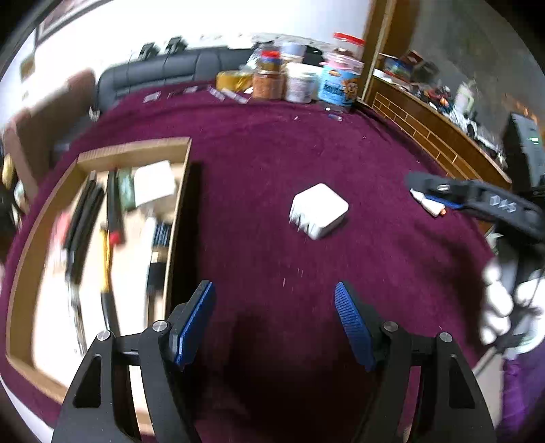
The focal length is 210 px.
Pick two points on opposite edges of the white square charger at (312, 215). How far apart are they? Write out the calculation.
Physical size ≈ 6.0 cm
Endpoints: (299, 231), (333, 190)
Size in pixels = √((333 − 299)² + (231 − 190)²) = 53 px
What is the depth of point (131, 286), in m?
0.152
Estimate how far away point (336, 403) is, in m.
0.120
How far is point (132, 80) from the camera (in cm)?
91.7
